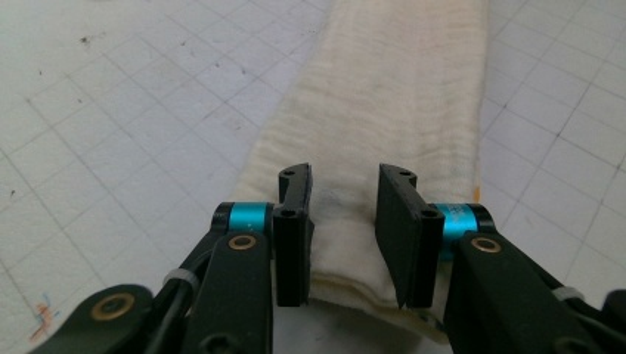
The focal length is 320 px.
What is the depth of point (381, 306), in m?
0.092
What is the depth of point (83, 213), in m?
0.118
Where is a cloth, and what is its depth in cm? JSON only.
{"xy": [383, 99], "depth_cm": 13.6}
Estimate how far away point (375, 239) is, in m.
0.096
